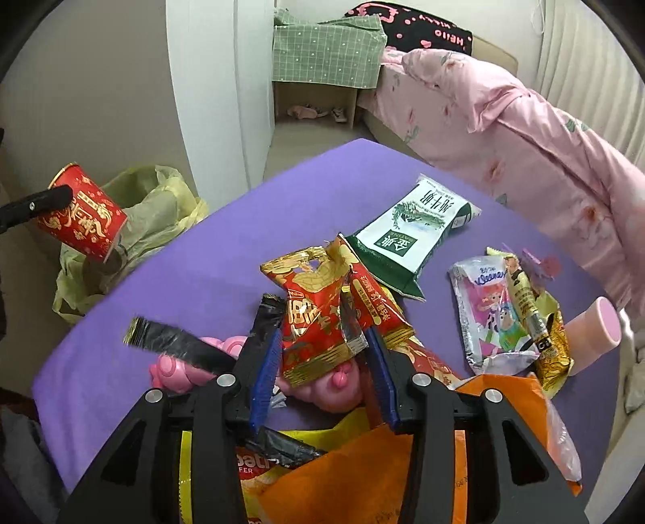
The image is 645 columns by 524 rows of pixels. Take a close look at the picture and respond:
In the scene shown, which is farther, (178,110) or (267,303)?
(178,110)

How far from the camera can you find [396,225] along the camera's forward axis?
198 millimetres

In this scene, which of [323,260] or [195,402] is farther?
[323,260]

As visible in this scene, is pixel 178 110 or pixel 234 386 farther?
pixel 178 110

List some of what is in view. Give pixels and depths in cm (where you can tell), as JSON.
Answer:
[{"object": "cartoon wrapper", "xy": [487, 319], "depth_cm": 16.1}, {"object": "cup", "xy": [82, 220]}, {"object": "orange bag", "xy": [362, 475]}, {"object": "pink toy", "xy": [177, 370]}]

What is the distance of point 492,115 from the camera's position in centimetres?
43.5

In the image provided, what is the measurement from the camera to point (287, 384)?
0.414ft

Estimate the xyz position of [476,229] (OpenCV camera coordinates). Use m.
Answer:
(0.178, -0.048, 0.248)

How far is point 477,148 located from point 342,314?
72.1 cm

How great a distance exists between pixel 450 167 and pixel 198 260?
809mm

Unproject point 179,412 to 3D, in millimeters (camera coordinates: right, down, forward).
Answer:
(-47, 47, 63)

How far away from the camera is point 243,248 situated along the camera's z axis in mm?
222

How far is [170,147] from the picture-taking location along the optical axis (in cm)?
30.2

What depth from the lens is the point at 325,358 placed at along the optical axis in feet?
0.392

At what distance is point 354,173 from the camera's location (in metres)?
0.305

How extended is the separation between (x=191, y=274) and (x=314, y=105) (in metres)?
2.025

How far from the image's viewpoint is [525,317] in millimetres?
154

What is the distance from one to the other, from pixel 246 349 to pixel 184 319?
0.111 m
